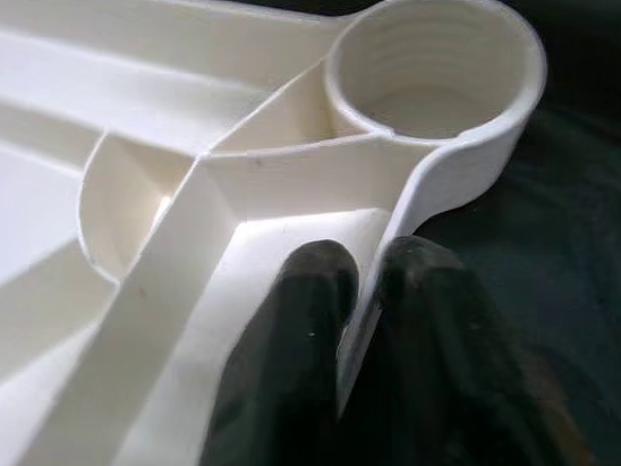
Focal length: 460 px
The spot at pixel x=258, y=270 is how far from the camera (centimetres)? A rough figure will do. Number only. 14
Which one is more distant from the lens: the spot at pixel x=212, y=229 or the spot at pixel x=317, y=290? spot at pixel x=212, y=229
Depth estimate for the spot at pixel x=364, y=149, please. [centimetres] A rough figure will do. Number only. 12
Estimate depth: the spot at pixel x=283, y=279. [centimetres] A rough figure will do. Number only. 8
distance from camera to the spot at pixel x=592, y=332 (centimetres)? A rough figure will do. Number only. 11
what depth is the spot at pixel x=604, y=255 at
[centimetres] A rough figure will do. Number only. 12
